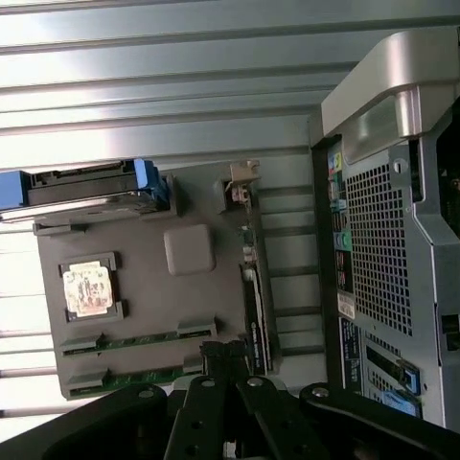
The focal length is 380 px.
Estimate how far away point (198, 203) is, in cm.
36.3
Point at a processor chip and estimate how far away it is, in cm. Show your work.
Position in the image: (88, 292)
Edge pixels: (84, 262), (91, 316)
Size in pixels = √((91 - 84)² + (316 - 262)²) = 54 px
Physical size ≈ 5.0 cm
Distance from the camera = focal length × physical size / size in pixels = 380 × 5.0 / 54 = 35.2 cm
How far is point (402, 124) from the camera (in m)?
0.216
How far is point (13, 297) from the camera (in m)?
0.371
